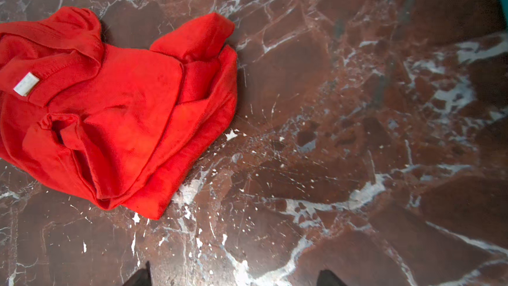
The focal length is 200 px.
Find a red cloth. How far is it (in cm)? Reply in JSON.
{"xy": [108, 131], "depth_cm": 21.0}
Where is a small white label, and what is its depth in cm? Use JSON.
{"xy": [26, 84], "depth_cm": 22.6}
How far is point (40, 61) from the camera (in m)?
0.23
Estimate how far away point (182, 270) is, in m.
0.21
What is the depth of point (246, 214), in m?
0.20
